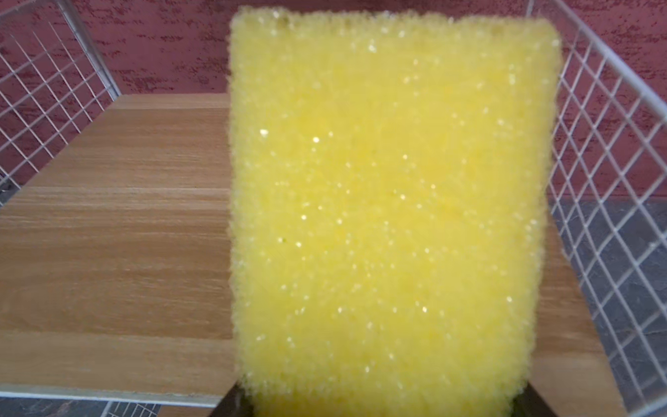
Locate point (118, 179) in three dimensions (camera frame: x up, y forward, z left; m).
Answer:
(0.016, 0.211, 0.122)

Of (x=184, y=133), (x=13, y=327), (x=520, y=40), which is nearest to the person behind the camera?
(x=520, y=40)

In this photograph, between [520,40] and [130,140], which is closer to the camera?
[520,40]

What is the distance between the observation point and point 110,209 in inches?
7.66

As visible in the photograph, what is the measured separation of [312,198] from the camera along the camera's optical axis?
0.062 m

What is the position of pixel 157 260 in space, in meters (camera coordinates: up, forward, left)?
(-0.022, 0.168, 0.079)

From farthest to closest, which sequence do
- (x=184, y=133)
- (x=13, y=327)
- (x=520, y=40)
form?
(x=184, y=133), (x=13, y=327), (x=520, y=40)

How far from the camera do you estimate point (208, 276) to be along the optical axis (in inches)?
6.20

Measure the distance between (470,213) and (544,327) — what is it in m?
0.089

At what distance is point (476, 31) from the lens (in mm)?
53

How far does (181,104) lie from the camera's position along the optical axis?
0.258m

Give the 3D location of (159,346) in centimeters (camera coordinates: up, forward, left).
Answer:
(-4.8, 14.1, 6.5)

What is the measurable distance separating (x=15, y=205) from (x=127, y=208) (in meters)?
0.066

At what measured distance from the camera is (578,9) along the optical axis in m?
0.309

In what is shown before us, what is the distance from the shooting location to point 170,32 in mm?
402

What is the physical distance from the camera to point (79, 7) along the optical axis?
0.399m

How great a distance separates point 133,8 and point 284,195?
440 mm

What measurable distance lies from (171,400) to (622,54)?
490mm

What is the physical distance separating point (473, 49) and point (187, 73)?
0.458 m

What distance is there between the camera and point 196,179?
0.660ft

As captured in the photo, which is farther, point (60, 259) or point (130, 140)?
point (130, 140)

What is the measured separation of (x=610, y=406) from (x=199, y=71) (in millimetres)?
473

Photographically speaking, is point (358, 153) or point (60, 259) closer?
point (358, 153)
